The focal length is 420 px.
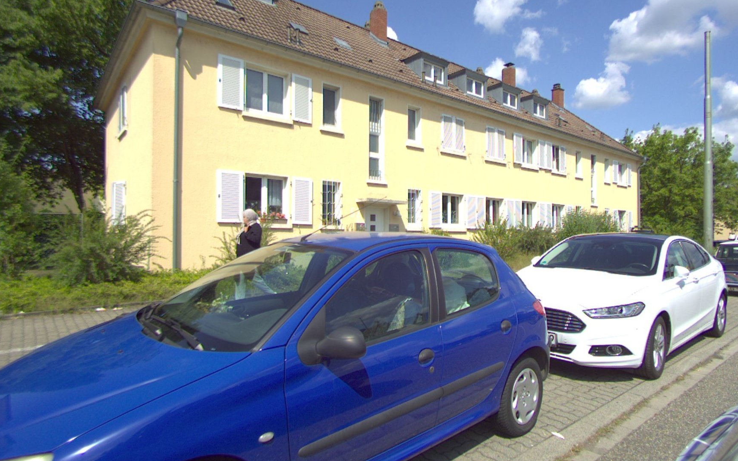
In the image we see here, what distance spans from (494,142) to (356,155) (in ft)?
23.9

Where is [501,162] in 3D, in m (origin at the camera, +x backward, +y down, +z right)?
(-18.45, -2.85, 5.73)

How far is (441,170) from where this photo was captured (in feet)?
52.8

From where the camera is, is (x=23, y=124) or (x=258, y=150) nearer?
(x=258, y=150)

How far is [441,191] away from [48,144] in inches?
665

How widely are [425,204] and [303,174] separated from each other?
16.8 ft

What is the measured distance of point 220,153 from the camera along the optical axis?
11.0m

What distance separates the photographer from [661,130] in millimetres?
36828

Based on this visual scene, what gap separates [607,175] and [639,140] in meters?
12.2

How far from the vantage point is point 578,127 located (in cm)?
2492

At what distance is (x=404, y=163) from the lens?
49.1 ft

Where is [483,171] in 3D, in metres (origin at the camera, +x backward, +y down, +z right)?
(-17.69, -2.34, 4.76)

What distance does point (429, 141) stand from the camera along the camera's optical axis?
15758 mm

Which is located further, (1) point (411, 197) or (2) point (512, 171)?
(2) point (512, 171)

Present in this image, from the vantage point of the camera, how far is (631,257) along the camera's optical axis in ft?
23.0

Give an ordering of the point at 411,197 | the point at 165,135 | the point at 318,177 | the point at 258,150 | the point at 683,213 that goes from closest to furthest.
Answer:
1. the point at 165,135
2. the point at 258,150
3. the point at 318,177
4. the point at 411,197
5. the point at 683,213

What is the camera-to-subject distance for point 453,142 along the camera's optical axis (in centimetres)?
1650

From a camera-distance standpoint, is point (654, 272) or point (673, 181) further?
point (673, 181)

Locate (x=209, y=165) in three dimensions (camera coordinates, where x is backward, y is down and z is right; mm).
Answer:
(-10820, -1597, -4070)

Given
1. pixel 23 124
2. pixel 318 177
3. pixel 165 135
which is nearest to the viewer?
pixel 165 135

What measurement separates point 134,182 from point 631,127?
36928 millimetres

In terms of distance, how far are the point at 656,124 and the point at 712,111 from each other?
20.0m

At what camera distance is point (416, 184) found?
15339 mm
